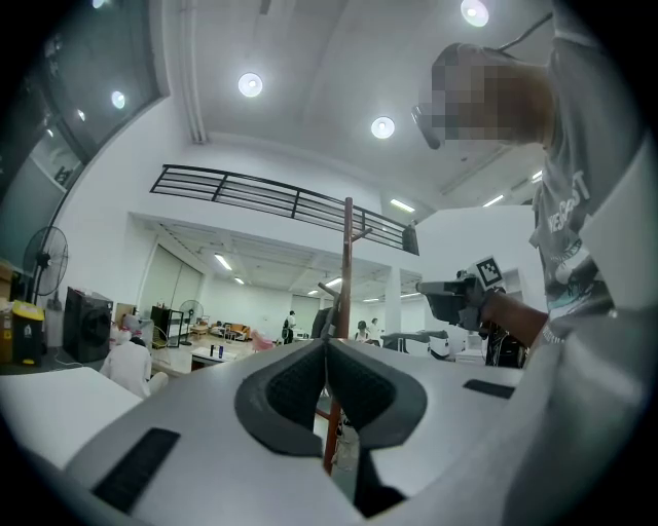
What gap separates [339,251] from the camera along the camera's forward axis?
2719mm

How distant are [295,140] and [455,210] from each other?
13.440ft

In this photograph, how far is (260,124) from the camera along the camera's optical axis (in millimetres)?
2873

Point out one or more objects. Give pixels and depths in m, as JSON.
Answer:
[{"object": "rack pole", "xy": [349, 268], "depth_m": 0.522}]

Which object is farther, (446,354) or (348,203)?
(446,354)

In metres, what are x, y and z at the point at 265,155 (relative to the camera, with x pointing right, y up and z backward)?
(-1.451, 2.587, -3.150)

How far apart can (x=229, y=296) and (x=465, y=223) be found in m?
8.554

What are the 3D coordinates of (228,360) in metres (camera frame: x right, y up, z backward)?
(-1.348, -1.346, -1.733)

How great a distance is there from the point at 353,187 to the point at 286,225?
2.267 meters

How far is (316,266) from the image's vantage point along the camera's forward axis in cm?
380.3

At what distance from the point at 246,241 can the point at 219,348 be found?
6.784 feet

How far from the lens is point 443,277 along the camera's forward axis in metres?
2.709

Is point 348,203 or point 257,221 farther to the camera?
point 257,221

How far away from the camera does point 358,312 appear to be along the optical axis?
24.222 feet

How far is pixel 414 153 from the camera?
11.446 feet

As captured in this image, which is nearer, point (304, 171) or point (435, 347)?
point (435, 347)

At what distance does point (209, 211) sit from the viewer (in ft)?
7.038

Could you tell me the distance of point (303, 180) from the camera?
10.717ft
